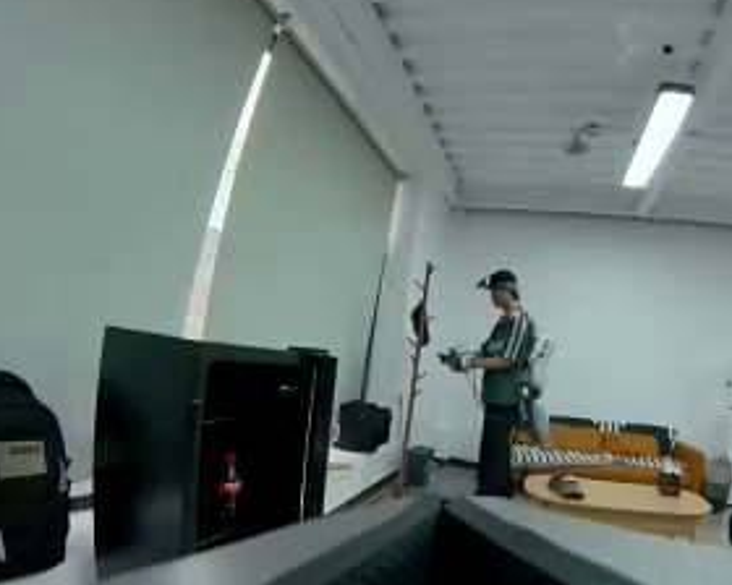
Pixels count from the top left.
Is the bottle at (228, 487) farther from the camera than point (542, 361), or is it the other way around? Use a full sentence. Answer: Out of the bottle at (228, 487) and point (542, 361), the one further from the camera is point (542, 361).
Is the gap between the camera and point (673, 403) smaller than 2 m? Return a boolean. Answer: False
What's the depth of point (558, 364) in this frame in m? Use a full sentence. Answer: From where the picture was taken, point (558, 364) is about 3.41 m away.
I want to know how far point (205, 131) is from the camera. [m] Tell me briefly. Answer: The range from the camera to point (205, 131) is 1.50 m.
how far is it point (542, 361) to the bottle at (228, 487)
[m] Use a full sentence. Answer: distance from point (542, 361) to the bottle at (228, 487) is roughly 1.92 m
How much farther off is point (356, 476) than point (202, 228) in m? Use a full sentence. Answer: How much farther point (356, 476) is than point (202, 228) from the camera: 0.88 m.
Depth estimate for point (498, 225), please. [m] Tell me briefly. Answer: Measured from the camera, point (498, 225) is 3.93 m away.
